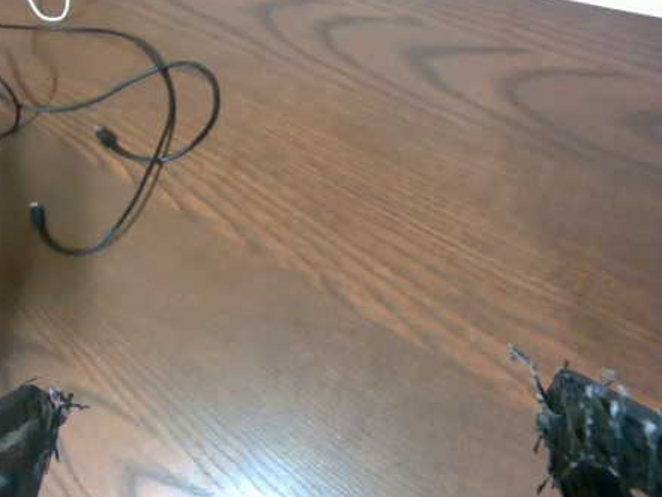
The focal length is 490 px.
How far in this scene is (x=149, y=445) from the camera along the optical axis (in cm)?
40.1

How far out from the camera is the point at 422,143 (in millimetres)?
450

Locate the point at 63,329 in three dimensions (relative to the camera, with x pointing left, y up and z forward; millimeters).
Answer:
(265, -81, 460)

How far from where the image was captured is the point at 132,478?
393 mm

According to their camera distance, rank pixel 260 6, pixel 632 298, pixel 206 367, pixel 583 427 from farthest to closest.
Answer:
pixel 260 6, pixel 206 367, pixel 632 298, pixel 583 427

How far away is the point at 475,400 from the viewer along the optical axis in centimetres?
36.4

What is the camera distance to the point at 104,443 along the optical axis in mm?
409

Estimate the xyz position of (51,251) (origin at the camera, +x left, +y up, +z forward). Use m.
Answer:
(0.301, -0.003, 0.497)

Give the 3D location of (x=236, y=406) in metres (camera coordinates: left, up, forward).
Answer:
(0.079, -0.131, 0.397)

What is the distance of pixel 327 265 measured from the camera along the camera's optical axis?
0.426 metres

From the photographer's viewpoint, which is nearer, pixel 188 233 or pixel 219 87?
pixel 188 233

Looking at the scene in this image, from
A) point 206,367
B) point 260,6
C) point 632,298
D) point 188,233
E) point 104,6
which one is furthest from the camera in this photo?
point 104,6

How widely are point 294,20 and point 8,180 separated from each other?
0.388 metres

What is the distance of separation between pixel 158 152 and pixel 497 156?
1.114ft

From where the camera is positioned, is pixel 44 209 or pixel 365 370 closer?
pixel 365 370

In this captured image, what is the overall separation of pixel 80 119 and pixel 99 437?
369 mm

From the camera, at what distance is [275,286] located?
0.429 metres

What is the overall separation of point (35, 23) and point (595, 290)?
75.8 cm

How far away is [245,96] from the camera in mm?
514

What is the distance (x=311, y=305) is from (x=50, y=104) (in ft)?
1.445

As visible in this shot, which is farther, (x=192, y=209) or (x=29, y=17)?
(x=29, y=17)

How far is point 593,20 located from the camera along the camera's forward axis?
0.457 m

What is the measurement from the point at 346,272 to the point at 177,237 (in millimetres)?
173
